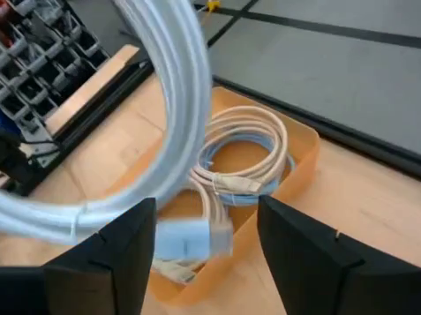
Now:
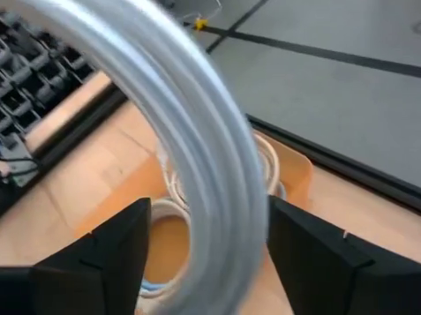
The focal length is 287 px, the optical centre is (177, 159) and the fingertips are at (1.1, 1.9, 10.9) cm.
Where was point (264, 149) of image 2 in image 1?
[272, 123]
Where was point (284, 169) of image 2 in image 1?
[292, 142]
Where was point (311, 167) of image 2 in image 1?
[318, 140]
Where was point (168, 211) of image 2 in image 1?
[183, 184]
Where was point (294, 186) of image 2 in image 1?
[301, 159]
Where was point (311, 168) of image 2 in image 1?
[318, 141]
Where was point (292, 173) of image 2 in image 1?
[300, 145]
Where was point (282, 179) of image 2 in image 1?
[290, 151]
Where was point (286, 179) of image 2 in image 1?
[294, 152]
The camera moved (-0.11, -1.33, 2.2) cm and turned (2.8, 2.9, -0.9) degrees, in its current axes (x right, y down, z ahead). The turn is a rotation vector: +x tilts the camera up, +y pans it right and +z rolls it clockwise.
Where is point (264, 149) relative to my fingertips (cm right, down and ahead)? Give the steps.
In image 1: (272, 123)
Lens distortion: small
With the camera's turn undone = (272, 123) rotated by (-2.8, -2.9, 0.9) degrees = (256, 139)
Shift in y = 139 - 149 = -10 px
Pixels from centre = 139 - 159 = -20 px
Depth = (focal length × move down - pixels from centre × move ahead) / shift = (287 × (-1.33) - (-20) × 2.2) / (-10) = (-381.71 - (-44)) / (-10) = -337.71 / (-10) = 33.8 cm
Right of the camera = (x - centre x) × depth / focal length = (264 - 177) × 33.8 / 287 = 10.2 cm
Down from the camera = (y - centre y) × depth / focal length = (149 - 159) × 33.8 / 287 = -1.2 cm
From the fingertips = (right, down, depth) - fingertips = (10.2, -1.2, 33.8) - (1.1, 1.9, 10.9) = (9.1, -3.1, 22.9) cm
Would closing now pinch that exact spot? no
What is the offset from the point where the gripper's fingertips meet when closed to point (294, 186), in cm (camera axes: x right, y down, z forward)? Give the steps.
In image 1: (301, 159)
Lens distortion: small, but the point shifts too little to triangulate reliably
Estimated depth ≈ 31.8 cm
Right of the camera = (x - centre x) × depth / focal length = (294 - 177) × 31.8 / 287 = 13.0 cm
Down from the camera = (y - centre y) × depth / focal length = (186 - 159) × 31.8 / 287 = 3.0 cm
From the fingertips = (right, down, depth) - fingertips = (13.0, 3.0, 31.8) - (1.1, 1.9, 10.9) = (11.9, 1.1, 20.9) cm
Would closing now pinch that exact spot? no
